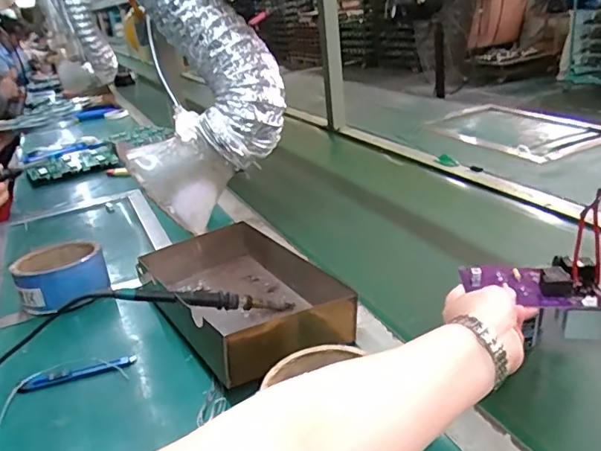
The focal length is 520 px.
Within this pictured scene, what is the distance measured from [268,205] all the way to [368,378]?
32.53 inches

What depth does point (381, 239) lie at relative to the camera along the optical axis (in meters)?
1.148

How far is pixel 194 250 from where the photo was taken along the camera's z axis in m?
0.766

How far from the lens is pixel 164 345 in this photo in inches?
25.55

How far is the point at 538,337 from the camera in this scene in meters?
0.581

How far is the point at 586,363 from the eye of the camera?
1.743ft

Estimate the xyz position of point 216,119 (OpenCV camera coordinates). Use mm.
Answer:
(-138, -174, 857)

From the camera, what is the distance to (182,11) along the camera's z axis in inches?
34.69

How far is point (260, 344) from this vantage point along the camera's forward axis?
56.4 centimetres

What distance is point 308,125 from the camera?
1.832 m

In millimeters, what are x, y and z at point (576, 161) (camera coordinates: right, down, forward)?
(570, -133, 1080)

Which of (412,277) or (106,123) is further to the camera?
(106,123)

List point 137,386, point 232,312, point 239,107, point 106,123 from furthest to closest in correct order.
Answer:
point 106,123 → point 239,107 → point 232,312 → point 137,386

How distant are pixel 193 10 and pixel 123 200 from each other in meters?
0.477

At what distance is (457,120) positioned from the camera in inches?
60.39

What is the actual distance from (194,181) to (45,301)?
280 mm

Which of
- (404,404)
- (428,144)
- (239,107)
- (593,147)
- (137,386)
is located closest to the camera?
(404,404)

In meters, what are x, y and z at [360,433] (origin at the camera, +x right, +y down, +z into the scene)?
(0.037, 0.128, 0.322)

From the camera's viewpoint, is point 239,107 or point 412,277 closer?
point 239,107

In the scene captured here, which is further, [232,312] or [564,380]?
[232,312]

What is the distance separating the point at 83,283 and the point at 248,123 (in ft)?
1.132

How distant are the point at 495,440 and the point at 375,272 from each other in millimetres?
719

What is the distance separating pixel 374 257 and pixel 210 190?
447mm
